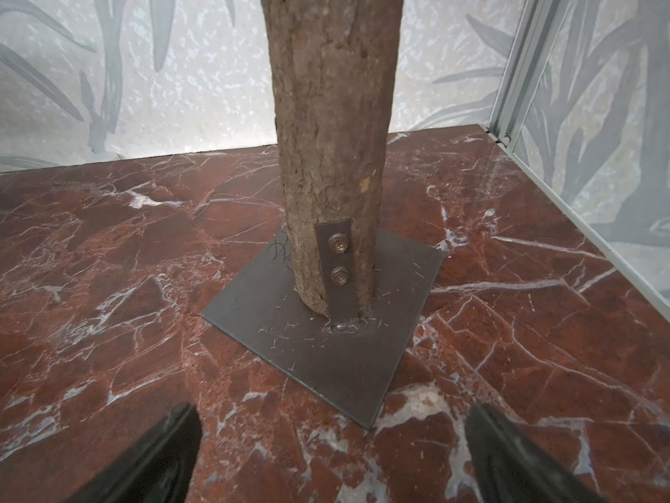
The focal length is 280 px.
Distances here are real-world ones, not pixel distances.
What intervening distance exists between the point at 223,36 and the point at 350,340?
0.37 metres

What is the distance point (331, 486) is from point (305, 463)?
0.02 m

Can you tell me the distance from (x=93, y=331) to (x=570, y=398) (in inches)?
12.76

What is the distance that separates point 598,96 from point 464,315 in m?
0.29

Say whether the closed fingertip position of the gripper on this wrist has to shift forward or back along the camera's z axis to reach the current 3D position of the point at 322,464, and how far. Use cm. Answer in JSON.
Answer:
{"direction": "forward", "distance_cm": 5.5}

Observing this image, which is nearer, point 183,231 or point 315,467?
point 315,467

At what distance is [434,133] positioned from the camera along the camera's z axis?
38.9cm

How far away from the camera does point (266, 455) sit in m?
0.15

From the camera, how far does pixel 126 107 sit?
389 mm

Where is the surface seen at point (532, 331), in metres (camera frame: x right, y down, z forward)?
(0.135, 0.051, 0.194)

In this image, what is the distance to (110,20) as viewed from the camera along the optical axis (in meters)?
0.33

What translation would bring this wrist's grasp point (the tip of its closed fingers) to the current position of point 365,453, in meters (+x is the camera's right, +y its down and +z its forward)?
(0.017, 0.051, 0.058)

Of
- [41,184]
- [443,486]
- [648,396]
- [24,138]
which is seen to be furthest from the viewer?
[24,138]

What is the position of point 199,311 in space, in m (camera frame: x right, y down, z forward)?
(-0.105, 0.044, 0.218)

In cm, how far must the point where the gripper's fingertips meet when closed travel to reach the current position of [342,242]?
8.4

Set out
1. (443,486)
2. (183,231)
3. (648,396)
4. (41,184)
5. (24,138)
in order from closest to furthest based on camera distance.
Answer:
1. (443,486)
2. (648,396)
3. (183,231)
4. (41,184)
5. (24,138)

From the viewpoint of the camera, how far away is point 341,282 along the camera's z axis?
17.3 centimetres

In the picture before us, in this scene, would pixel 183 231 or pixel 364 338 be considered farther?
pixel 183 231

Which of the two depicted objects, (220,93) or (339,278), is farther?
(220,93)

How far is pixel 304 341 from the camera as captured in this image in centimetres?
19.4

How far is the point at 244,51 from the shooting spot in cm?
36.1

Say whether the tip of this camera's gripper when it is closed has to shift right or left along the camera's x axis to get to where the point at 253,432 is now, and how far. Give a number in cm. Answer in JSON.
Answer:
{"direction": "left", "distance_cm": 4.7}

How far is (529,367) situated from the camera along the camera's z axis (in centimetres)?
17.8

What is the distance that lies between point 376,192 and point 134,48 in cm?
39.2

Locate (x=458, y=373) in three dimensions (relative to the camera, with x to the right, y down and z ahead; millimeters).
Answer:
(77, 71, 177)

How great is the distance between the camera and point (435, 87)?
406mm

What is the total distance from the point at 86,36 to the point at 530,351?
0.54m
